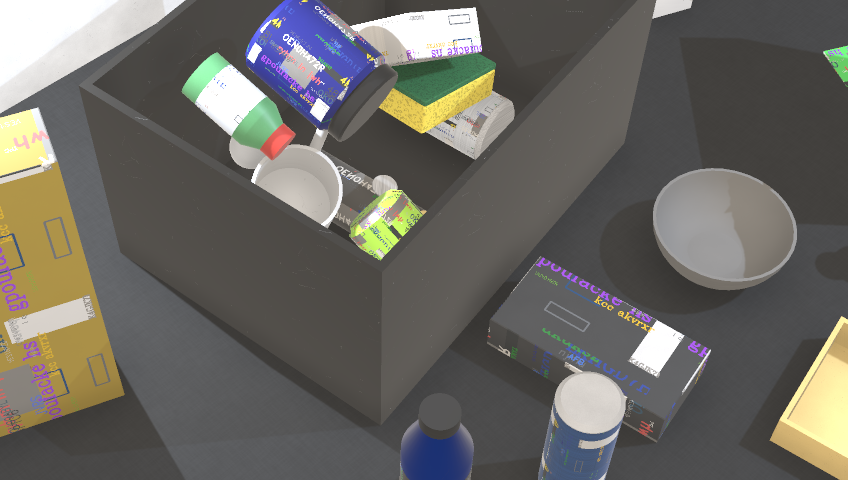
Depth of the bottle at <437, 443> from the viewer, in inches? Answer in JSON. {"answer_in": 37.3}
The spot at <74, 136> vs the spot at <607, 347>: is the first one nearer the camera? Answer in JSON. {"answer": false}
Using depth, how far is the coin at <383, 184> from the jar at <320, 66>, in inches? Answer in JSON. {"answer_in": 6.2}
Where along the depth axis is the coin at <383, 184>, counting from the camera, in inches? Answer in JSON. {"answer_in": 47.6}
